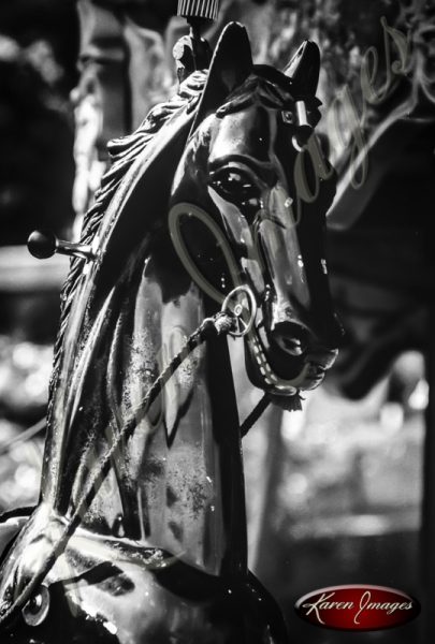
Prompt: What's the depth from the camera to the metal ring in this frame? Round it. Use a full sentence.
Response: Seen from the camera, the metal ring lies at a depth of 1.4 m.

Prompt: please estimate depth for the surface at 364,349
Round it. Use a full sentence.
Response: The surface at 364,349 is at a depth of 1.6 m.

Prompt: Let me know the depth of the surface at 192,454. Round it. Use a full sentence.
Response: The estimated depth of the surface at 192,454 from the camera is 1.3 m.

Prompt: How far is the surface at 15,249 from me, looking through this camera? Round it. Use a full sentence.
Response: The estimated depth of the surface at 15,249 from the camera is 1.7 m.

